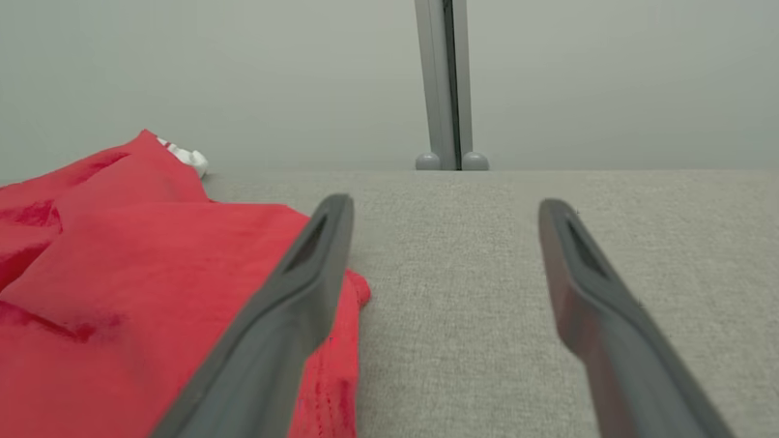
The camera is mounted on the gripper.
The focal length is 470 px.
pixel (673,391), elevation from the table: 123 millimetres
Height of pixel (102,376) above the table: 16 millimetres
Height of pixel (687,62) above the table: 18 millimetres
